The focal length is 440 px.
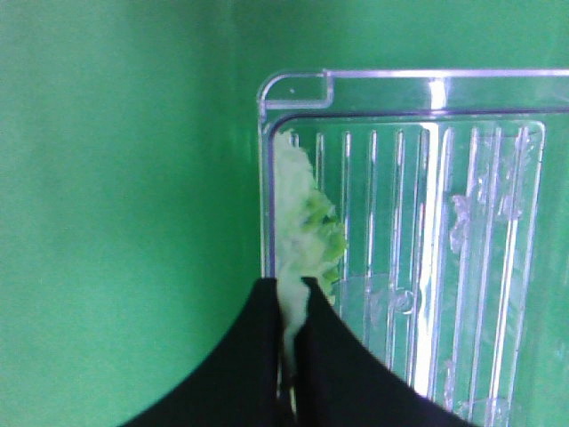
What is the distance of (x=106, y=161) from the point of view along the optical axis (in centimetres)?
16.5

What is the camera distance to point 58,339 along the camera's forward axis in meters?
0.177

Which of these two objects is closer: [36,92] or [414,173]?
[36,92]

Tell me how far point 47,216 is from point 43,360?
6.0 cm

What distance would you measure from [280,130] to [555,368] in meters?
0.182

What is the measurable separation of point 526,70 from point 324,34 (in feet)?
0.288

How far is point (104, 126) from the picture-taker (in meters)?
0.163

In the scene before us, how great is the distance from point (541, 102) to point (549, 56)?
0.062 feet

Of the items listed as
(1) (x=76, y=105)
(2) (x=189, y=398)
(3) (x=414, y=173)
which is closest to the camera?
(2) (x=189, y=398)

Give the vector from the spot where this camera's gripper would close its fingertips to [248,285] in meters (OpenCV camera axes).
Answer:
(-0.014, 0.007, 0.064)

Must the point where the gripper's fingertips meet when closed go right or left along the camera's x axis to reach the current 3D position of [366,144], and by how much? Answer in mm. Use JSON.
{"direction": "right", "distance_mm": 34}

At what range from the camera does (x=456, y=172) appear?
18.8cm

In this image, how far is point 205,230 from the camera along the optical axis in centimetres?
17.7

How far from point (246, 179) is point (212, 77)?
0.134 feet

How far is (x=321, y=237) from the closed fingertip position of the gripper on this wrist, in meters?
0.065

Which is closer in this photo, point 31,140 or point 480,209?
point 31,140

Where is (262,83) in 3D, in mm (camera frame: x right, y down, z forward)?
(-8, -43, 169)

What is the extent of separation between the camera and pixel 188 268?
0.179 metres

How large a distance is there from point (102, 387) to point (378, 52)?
0.580 feet

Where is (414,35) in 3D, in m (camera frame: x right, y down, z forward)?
(0.052, -0.063, 0.174)

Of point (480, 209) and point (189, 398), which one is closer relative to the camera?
point (189, 398)

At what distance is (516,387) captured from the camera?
0.216 metres

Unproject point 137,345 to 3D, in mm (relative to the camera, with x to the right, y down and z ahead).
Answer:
(-60, 63, 182)

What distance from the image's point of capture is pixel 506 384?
21.5cm

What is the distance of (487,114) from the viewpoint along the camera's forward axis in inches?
7.27

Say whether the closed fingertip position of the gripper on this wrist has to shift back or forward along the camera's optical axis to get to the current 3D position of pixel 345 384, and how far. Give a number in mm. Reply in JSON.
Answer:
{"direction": "back", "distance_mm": 51}

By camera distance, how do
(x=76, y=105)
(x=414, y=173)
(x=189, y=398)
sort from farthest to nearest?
(x=414, y=173) > (x=76, y=105) > (x=189, y=398)
